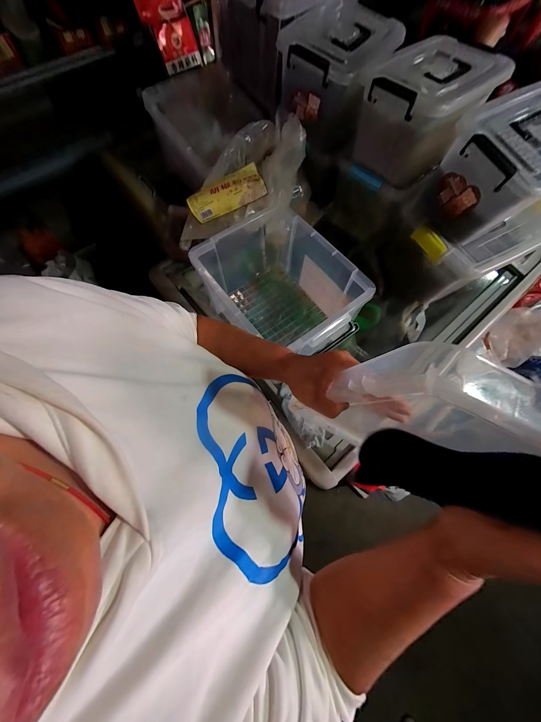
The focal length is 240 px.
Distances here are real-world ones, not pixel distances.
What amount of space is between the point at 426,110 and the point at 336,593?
0.782m

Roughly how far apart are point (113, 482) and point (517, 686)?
2.060 m

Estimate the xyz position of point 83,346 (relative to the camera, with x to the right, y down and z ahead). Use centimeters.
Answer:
(-14.7, -1.1, 19.0)

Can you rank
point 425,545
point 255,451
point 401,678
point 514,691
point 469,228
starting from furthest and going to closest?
point 401,678
point 514,691
point 469,228
point 255,451
point 425,545

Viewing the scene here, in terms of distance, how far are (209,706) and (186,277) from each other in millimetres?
835

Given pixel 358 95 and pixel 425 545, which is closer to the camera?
pixel 425 545

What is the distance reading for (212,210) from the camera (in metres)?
0.609

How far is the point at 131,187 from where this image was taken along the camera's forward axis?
1.057 meters

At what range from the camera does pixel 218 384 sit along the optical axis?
28.3 centimetres

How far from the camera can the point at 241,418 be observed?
0.921 feet

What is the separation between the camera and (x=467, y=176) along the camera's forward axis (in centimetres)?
50.3

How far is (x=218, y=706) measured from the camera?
15.9 cm

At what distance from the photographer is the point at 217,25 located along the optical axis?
29.59 inches

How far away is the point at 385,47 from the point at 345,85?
15.8cm

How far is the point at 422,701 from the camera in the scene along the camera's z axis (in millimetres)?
1188

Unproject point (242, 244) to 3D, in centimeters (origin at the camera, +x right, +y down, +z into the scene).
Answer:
(-7.5, -31.0, 64.1)

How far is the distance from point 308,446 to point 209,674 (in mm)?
404

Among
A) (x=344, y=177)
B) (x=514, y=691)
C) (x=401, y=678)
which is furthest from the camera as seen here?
(x=401, y=678)

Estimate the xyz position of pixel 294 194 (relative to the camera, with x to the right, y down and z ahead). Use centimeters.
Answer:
(7.2, -49.1, 71.1)

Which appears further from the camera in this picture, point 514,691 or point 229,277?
point 514,691

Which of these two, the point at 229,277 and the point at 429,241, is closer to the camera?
the point at 429,241

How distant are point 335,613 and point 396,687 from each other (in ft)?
6.232

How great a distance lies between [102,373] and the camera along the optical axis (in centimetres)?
19.0
